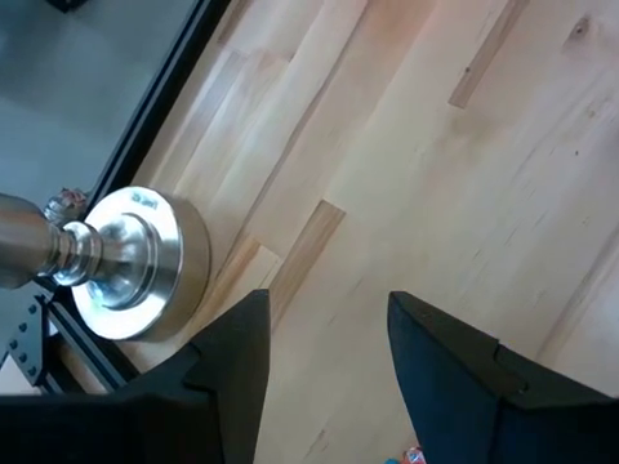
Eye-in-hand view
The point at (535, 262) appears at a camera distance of 0.24 metres.
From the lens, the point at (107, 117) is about 1.77 metres away.
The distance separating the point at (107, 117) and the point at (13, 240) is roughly 1.76 metres.
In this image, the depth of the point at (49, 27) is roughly 2.07 metres.
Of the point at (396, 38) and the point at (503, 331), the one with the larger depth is the point at (396, 38).
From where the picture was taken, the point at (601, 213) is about 0.23 metres away.
